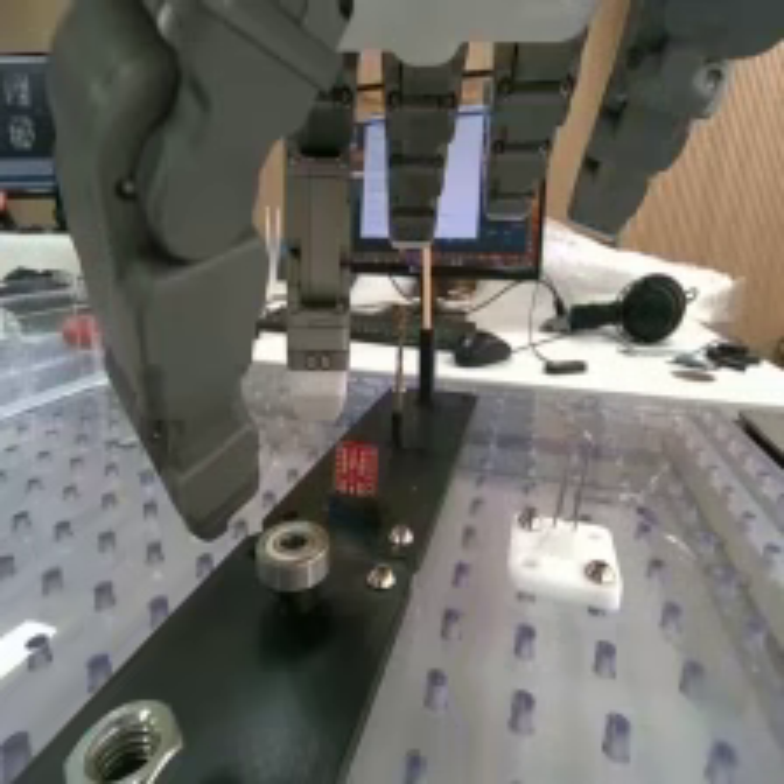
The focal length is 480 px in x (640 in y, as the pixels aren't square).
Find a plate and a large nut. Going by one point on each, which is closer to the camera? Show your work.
Plate: pixel (334, 656), depth ≈ 13.5 cm
Large nut: pixel (127, 750), depth ≈ 9.5 cm
Comparison: 9.5 < 13.5
Closer: large nut
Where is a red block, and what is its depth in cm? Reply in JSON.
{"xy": [358, 467], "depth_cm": 20.4}
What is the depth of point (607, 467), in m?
0.266
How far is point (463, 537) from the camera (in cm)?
20.3
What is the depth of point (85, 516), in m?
0.213
